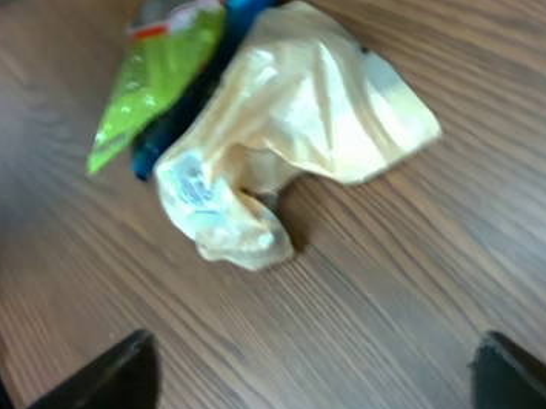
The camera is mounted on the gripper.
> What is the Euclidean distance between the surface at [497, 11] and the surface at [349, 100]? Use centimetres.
Roughly 10.8 cm in a straight line.
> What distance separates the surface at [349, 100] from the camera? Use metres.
0.304 m.
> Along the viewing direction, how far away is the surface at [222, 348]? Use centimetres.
36.1 cm or so.
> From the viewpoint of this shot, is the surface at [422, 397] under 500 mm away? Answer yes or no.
yes
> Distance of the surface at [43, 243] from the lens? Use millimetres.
481 mm.
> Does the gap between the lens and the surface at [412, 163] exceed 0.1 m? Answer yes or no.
yes
